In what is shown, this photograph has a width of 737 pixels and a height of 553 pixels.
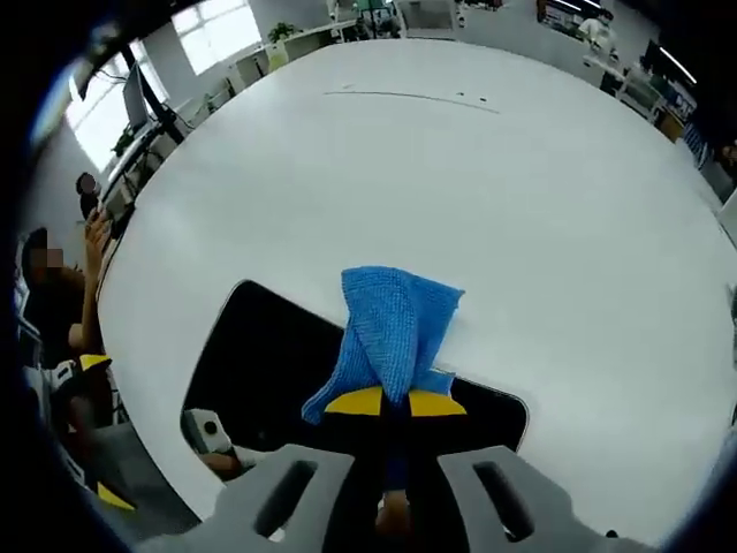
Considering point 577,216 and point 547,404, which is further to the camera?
point 577,216

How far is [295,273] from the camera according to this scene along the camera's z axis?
0.176m

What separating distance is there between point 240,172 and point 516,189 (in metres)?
0.319

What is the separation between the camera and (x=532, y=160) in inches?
8.03

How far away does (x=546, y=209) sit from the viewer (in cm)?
17.6

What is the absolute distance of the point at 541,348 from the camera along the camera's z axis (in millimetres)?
131

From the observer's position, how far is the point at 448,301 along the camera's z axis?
0.114 m

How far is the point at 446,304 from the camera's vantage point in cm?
11.3

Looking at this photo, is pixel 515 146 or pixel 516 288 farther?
pixel 515 146

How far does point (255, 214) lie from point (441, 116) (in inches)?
9.79

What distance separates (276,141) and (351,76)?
247 millimetres

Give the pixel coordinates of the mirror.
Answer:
(264, 369)

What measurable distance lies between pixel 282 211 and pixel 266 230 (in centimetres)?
2.4

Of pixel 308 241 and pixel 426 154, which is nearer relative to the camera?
pixel 308 241

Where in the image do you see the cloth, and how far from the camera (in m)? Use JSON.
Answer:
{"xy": [392, 341], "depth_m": 0.105}

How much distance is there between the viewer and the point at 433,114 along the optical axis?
254mm

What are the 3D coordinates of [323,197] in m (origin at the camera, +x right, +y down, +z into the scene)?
(-0.053, -0.074, 0.207)

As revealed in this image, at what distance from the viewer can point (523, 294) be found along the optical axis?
0.487 ft

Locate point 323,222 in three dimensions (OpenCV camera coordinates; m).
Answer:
(-0.048, -0.047, 0.194)
